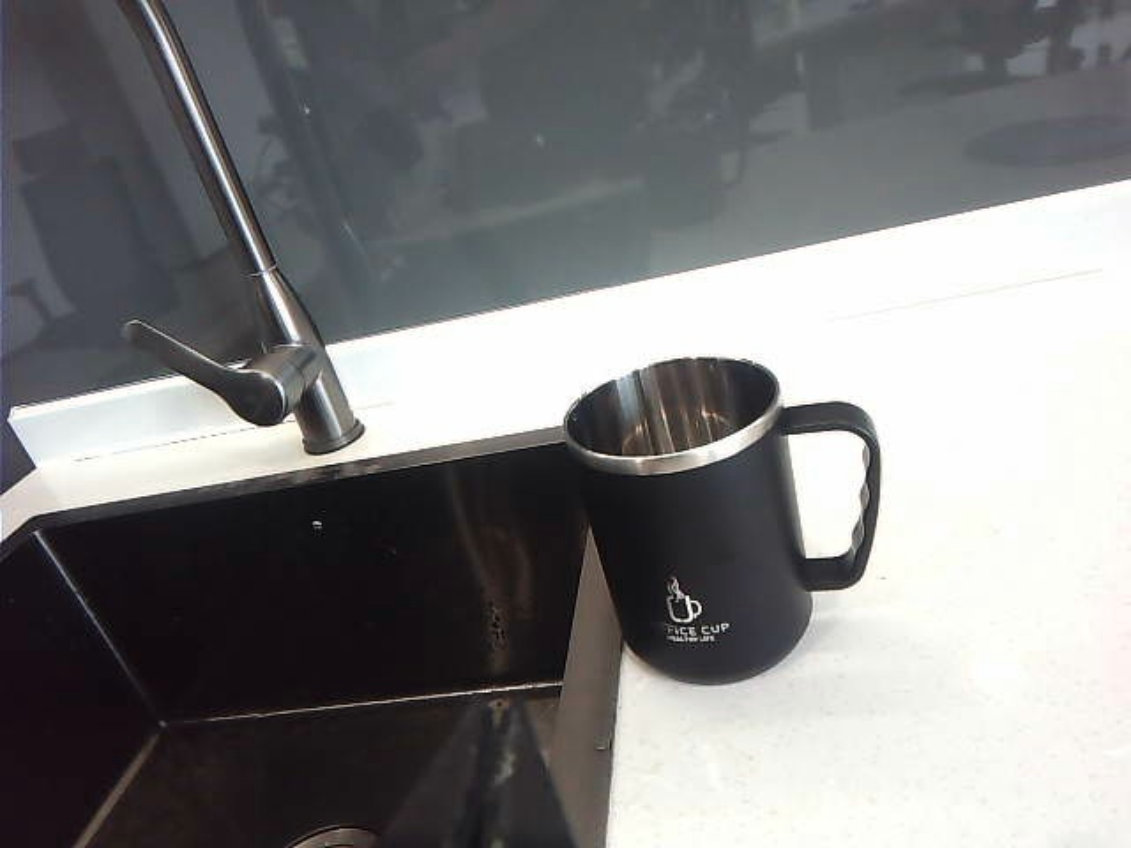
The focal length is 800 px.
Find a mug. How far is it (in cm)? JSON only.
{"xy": [705, 516], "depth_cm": 27.9}
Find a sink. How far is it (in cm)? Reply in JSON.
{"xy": [303, 603], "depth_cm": 60.3}
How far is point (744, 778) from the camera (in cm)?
28.2
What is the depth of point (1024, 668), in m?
0.293
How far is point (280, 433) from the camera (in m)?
0.677
